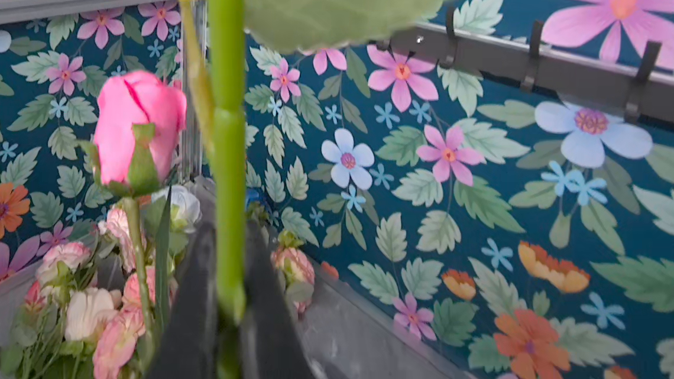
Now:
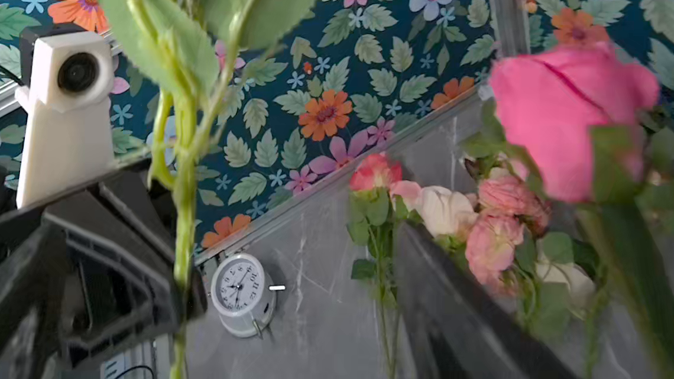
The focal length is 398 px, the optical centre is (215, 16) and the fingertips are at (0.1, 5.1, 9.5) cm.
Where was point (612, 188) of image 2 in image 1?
[141, 174]
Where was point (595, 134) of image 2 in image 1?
[137, 130]
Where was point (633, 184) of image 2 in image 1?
[157, 172]
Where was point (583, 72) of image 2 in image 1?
[146, 88]
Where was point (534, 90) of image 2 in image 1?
[114, 98]
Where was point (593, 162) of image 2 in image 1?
[132, 152]
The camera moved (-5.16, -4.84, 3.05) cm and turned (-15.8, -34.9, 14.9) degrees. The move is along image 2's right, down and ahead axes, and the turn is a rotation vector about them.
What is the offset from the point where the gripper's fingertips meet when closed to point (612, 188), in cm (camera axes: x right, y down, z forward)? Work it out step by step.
Match in image 1: (141, 174)
Lens distortion: small
With the camera's turn undone = (141, 174) rotated by (15.8, 34.9, -14.9) degrees = (422, 45)
Shift in x = 422 − 612 = -190 px
Pixels from centre = 422 − 215 = 207 px
Depth = (focal length × move right − pixels from centre × move ahead) ÷ shift = (398 × (-5.16) − 207 × 3.05) ÷ (-190) = (-2053.68 − 631.35) ÷ (-190) = -2685.03 ÷ (-190) = 14.1 cm
Right of the camera ≈ 14.0 cm
Down from the camera ≈ 5.7 cm
Offset = (right, down, depth) − fingertips = (14.0, 5.7, 14.1) − (0.1, 5.1, 9.5) = (13.9, 0.6, 4.6) cm
Between the fingers? no
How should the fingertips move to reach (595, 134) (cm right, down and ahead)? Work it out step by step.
Match in image 1: (137, 130)
Lens distortion: small
With the camera's turn undone = (137, 130) rotated by (15.8, 34.9, -14.9) degrees = (407, 3)
Shift in x = 407 − 595 = -188 px
Pixels from centre = 407 − 215 = 192 px
Depth = (focal length × move right − pixels from centre × move ahead) ÷ shift = (398 × (-5.16) − 192 × 3.05) ÷ (-188) = (-2053.68 − 585.6) ÷ (-188) = -2639.28 ÷ (-188) = 14.0 cm
Right of the camera ≈ 13.3 cm
Down from the camera ≈ 3.9 cm
Offset = (right, down, depth) − fingertips = (13.3, 3.9, 14.0) − (0.1, 5.1, 9.5) = (13.2, -1.2, 4.5) cm
Between the fingers? no
